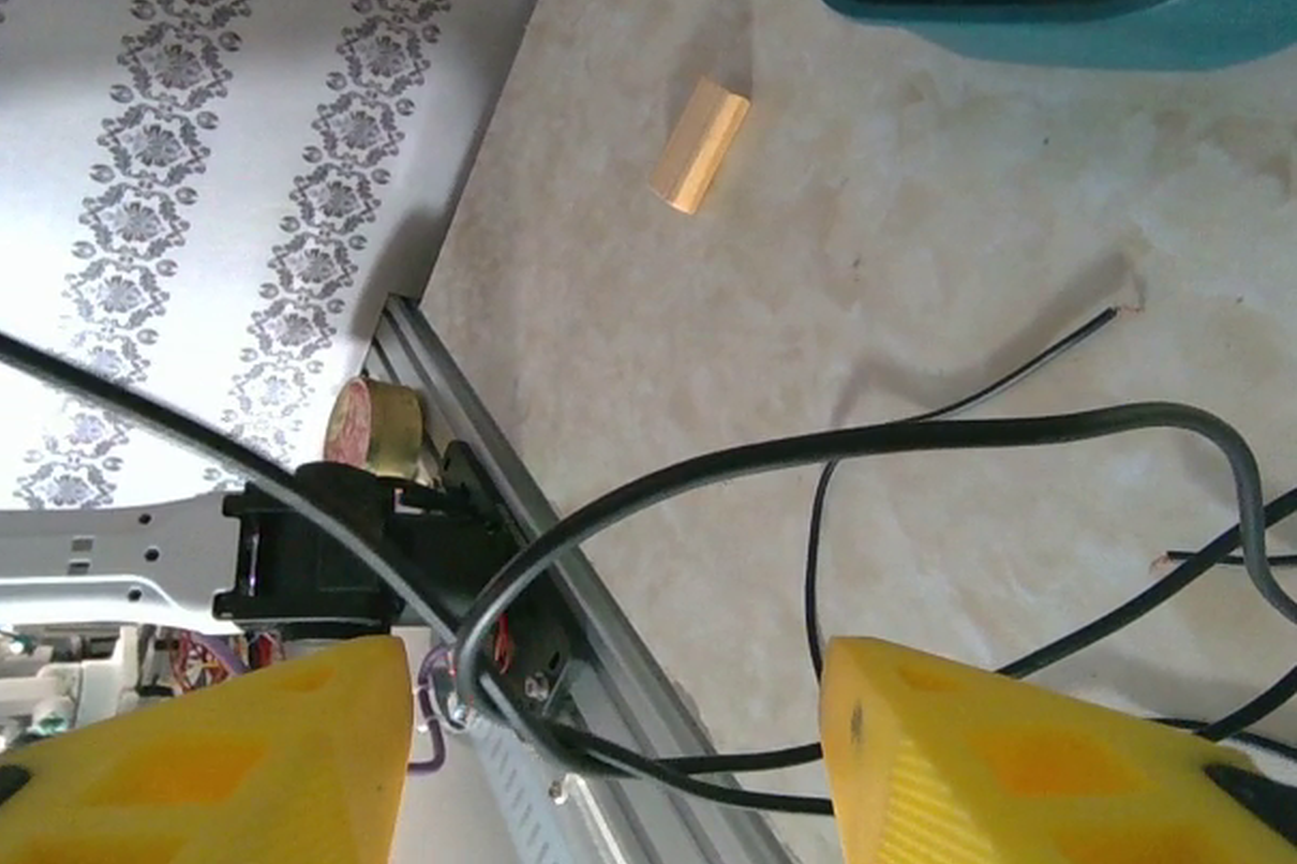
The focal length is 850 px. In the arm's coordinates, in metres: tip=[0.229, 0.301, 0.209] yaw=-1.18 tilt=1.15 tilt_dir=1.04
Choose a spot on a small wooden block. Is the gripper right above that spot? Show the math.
Small wooden block: at (712, 114)
Spot straight below the gripper: (1267, 675)
Gap right in the picture ≈ -0.156 m
Gap up in the picture ≈ 0.248 m
Picture right, in the arm's axes = (cos(yaw), sin(yaw)) = (cos(-1.18), sin(-1.18)) = (0.381, -0.925)
Picture up, in the arm's axes = (-sin(yaw), cos(yaw)) = (0.925, 0.381)
Move = gap right · picture right + gap up · picture up = -0.156 · (0.381, -0.925) + 0.248 · (0.925, 0.381) = (0.170, 0.239) m
Goal = tip + move = (0.229, 0.301) + (0.170, 0.239) = (0.399, 0.540) m
Distance to move = √(0.170² + 0.239²) = 0.293 m
Lined up (within 0.02 m)? 0.293 ≥ 0.02, so no
